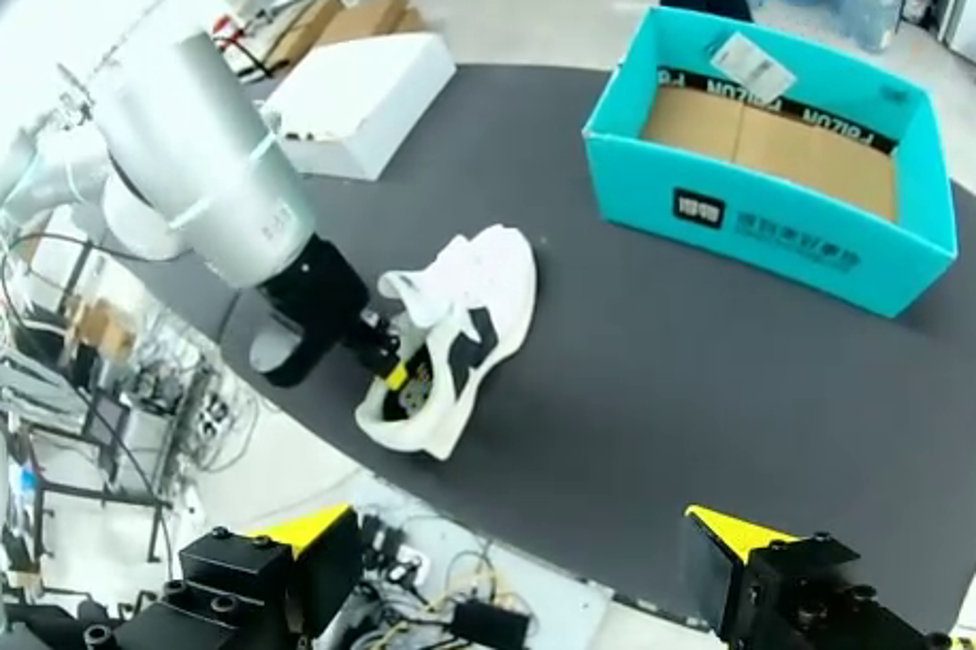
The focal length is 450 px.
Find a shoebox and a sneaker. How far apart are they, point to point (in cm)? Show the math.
Shoebox: at (356, 96), depth ≈ 64.4 cm
Sneaker: at (469, 305), depth ≈ 47.5 cm
Offset in the image plane ≈ 45.1 cm
Depth offset = 64.4 - 47.5 = 16.9 cm
Straight-line distance = sqrt(offset in the image plane^2 + depth offset^2) = sqrt(45.1^2 + 16.9^2) = 48.2 cm
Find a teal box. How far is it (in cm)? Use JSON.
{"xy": [729, 209], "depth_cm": 41.4}
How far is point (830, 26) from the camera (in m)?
1.489
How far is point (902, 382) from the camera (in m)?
0.393
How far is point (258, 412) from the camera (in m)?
1.576
